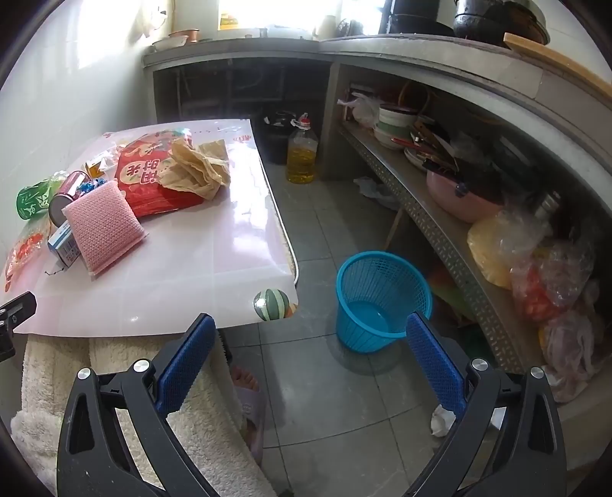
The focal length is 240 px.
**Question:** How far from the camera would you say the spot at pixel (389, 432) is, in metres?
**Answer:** 0.471 m.

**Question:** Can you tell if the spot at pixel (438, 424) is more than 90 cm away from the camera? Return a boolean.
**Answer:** False

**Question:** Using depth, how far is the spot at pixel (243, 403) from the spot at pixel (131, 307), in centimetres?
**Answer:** 42.6 cm.

